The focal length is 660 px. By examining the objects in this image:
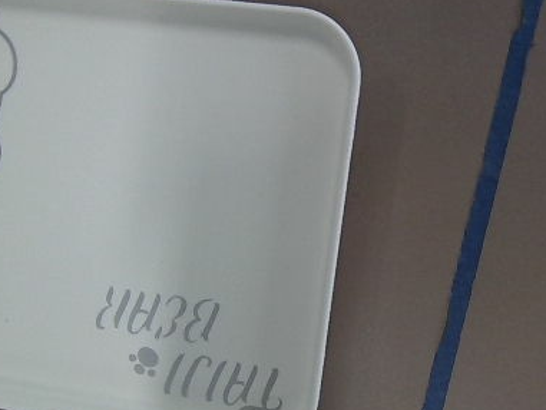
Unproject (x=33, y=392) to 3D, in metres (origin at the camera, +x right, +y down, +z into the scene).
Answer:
(-0.129, 0.101, 0.363)

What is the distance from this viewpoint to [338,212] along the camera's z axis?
327 mm

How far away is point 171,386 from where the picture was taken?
1.146 feet

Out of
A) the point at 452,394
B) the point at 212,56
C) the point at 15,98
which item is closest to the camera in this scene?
the point at 452,394

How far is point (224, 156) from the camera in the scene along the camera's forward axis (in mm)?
342

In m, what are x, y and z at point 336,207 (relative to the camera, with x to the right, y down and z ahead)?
(0.031, 0.001, 0.329)

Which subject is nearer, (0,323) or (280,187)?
(280,187)

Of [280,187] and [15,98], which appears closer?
[280,187]

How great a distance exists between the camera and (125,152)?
1.158 feet

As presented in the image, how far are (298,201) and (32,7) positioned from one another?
0.172m

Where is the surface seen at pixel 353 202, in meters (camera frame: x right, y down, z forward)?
(0.040, -0.001, 0.330)

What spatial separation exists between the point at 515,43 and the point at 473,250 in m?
0.101

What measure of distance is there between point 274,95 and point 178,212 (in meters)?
0.078

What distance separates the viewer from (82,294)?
359 mm

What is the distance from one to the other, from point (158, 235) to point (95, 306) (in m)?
0.052

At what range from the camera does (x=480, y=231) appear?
1.043ft

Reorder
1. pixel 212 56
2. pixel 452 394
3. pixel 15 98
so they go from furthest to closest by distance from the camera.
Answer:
1. pixel 15 98
2. pixel 212 56
3. pixel 452 394

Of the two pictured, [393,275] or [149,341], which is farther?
[149,341]

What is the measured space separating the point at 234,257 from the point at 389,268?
0.079 meters

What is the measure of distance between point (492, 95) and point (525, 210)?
58 mm

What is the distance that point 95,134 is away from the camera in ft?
1.168

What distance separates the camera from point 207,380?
345mm

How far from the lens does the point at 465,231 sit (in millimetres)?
319
